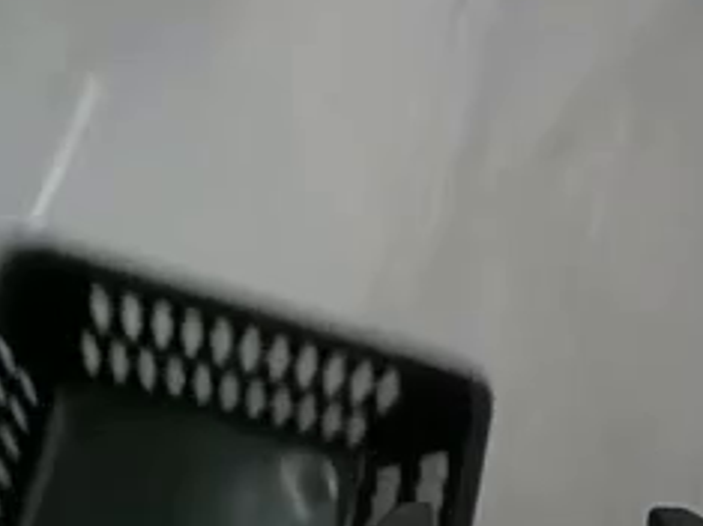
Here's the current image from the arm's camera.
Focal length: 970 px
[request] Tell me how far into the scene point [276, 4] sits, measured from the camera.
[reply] 311 mm.
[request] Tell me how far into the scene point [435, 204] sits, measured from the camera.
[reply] 303 mm.
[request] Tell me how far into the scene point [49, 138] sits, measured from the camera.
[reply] 276 mm.
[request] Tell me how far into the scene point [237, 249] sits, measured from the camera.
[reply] 280 mm.
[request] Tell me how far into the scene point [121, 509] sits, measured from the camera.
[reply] 244 mm.
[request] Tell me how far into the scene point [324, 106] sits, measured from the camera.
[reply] 303 mm.
